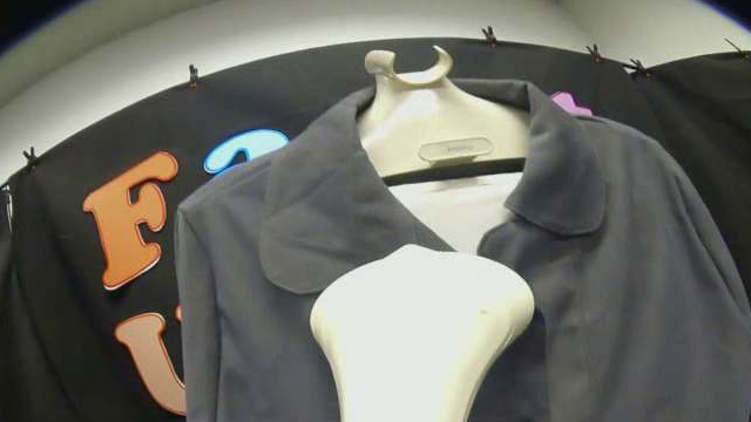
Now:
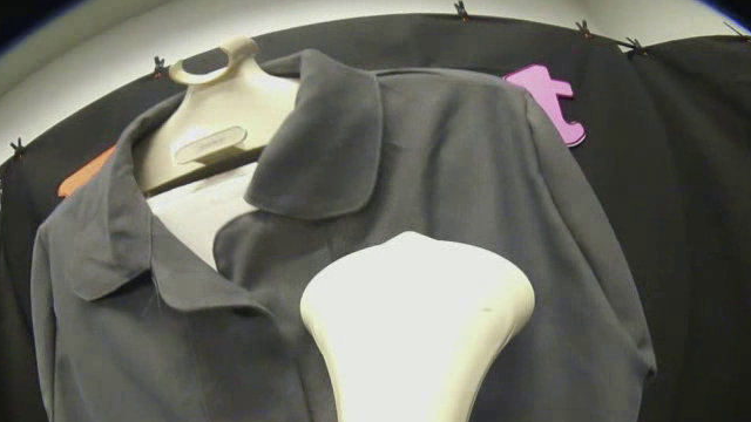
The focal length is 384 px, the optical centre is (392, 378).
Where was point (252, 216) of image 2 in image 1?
[516, 224]
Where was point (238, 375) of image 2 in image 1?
[499, 373]
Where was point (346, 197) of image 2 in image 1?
[587, 219]
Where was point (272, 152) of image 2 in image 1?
[536, 172]
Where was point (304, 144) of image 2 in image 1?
[561, 170]
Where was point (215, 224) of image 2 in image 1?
[477, 226]
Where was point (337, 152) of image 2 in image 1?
[578, 181]
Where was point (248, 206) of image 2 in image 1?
[509, 215]
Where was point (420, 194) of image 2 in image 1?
[628, 222]
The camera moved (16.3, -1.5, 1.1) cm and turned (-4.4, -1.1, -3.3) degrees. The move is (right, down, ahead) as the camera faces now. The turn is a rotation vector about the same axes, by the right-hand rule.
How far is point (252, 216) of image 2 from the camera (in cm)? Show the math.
Match in image 1: (516, 224)
Lens distortion: too large to triangulate
Depth by eye ≈ 18.6 cm
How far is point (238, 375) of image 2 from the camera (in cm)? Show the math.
Match in image 1: (499, 373)
Lens distortion: too large to triangulate
Depth by eye ≈ 21.7 cm
